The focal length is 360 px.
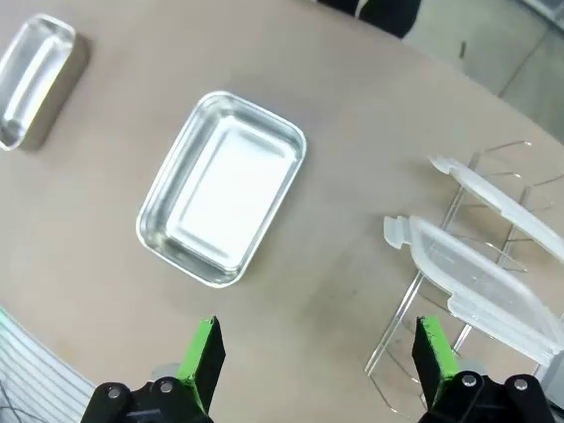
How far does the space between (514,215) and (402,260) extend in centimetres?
17.6

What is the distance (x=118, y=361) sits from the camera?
418 mm

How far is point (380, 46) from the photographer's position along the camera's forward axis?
1.334ft

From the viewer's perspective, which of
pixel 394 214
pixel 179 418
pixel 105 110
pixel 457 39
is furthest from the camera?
pixel 457 39

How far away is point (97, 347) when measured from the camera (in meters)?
0.421

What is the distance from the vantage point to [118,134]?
1.401 feet

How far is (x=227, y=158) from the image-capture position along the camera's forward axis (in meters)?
0.412

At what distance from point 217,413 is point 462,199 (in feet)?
1.327

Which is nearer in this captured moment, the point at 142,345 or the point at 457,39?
the point at 142,345

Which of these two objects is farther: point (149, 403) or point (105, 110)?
point (105, 110)

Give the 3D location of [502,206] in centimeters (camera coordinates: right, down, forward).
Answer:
(16.5, -0.4, 23.6)

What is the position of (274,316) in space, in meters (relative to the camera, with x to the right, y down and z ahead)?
(-0.010, 0.121, 0.404)

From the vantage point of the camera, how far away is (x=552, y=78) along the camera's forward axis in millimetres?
1214

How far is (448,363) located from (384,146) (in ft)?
1.078

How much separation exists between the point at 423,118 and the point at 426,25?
3.825ft

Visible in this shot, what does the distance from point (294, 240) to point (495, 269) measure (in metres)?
0.239

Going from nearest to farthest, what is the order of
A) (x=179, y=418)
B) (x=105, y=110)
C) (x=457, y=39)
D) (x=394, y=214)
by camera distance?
(x=179, y=418), (x=394, y=214), (x=105, y=110), (x=457, y=39)

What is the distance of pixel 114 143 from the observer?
1.401 ft

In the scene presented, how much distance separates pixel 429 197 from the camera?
39.6cm

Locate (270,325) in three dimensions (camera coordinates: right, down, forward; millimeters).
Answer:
(-14, 132, 404)

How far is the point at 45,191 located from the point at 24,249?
0.094 metres

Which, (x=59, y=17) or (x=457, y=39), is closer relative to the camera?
(x=59, y=17)

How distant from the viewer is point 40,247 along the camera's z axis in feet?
1.416
